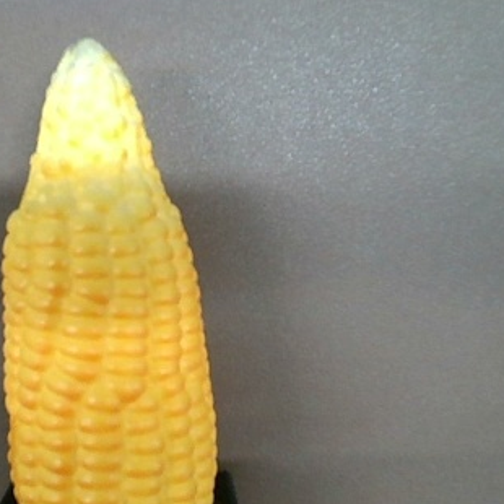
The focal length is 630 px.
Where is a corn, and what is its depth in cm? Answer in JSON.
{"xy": [108, 386], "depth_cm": 12.2}
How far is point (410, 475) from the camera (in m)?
0.159
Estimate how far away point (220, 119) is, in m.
0.146
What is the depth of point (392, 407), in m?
0.156
